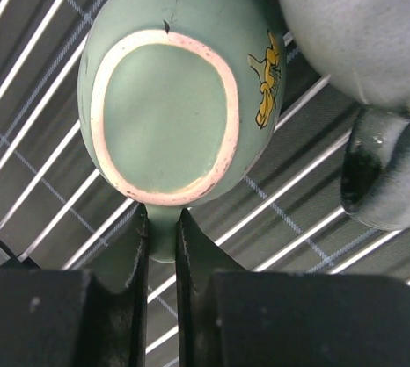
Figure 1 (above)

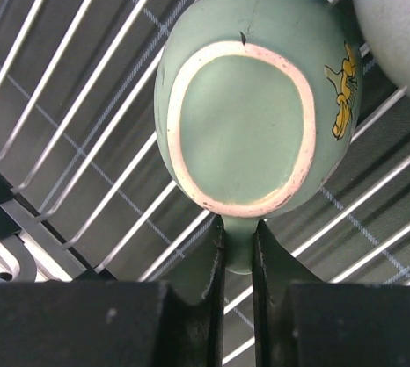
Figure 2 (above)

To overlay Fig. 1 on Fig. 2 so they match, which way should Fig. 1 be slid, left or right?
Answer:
right
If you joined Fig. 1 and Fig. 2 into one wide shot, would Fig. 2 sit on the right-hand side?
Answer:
no
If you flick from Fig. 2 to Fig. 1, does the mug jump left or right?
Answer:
left
